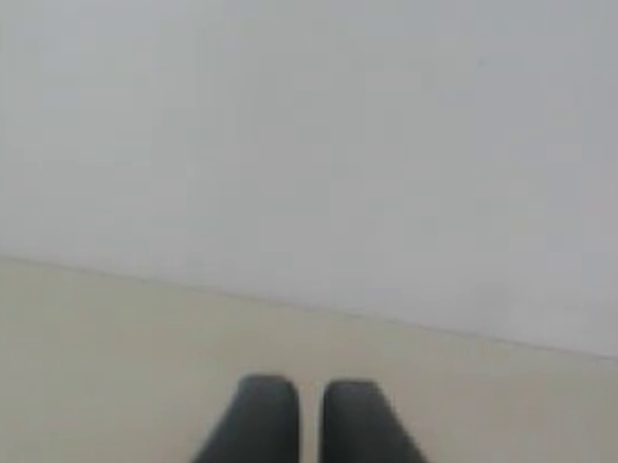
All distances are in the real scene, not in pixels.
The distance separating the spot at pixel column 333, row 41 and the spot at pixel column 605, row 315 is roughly 23.3 cm.
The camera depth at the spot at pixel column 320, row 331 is 65.9 cm.
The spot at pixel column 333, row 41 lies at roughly 61.9 cm from the camera.
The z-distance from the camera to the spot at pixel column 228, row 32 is 62.3 cm.
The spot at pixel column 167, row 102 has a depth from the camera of 64.0 cm.
